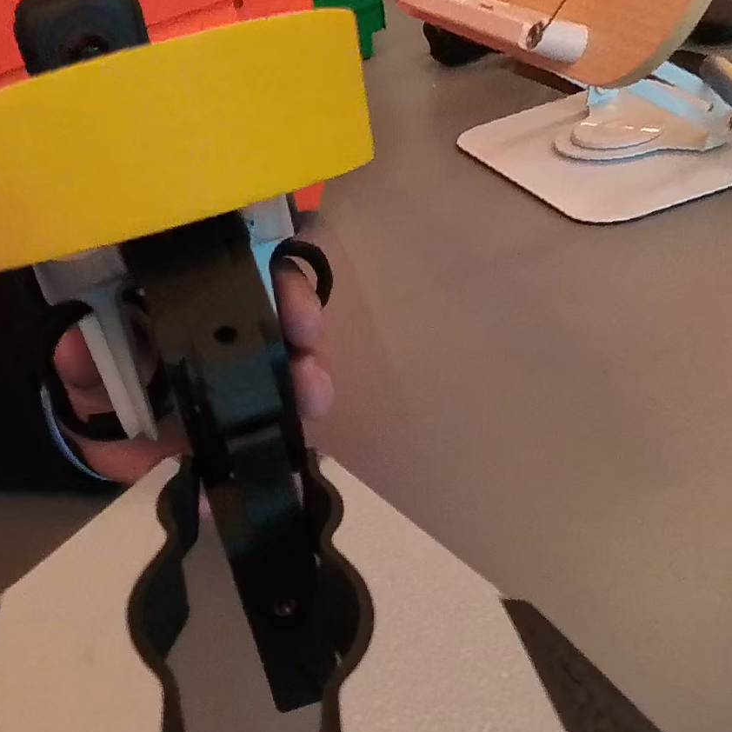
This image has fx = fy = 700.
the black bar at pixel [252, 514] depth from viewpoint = 0.125 m
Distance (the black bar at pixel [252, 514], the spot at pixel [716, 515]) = 0.227 m
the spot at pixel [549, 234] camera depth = 0.510 m
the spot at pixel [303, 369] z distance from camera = 0.204 m
